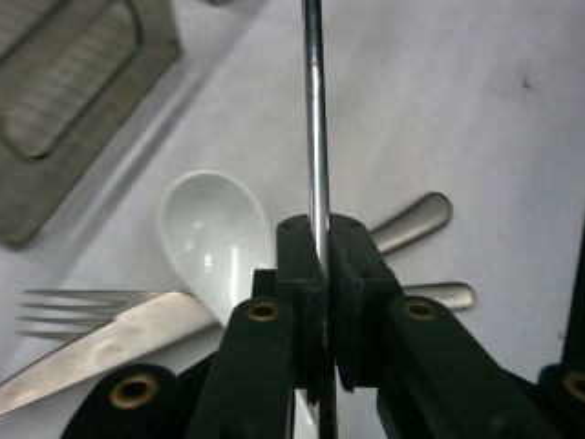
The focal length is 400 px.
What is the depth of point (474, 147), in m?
0.218
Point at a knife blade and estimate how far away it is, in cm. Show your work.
Location: (152, 324)
Edges: (62, 347), (76, 380)
Span in pixels = sqrt((76 - 62)^2 + (380 - 347)^2) = 36 px
Real span: about 1.5 cm
Depth = focal length * real span / span in pixels = 400 * 1.5 / 36 = 16.7 cm
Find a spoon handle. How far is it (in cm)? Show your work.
Location: (426, 214)
Edges: (405, 210), (422, 236)
Span in pixels = sqrt((422 - 405)^2 + (236 - 210)^2) = 31 px
Real span: about 1.5 cm
Depth = focal length * real span / span in pixels = 400 * 1.5 / 31 = 19.4 cm
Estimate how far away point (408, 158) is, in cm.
21.5
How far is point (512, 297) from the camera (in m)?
0.184
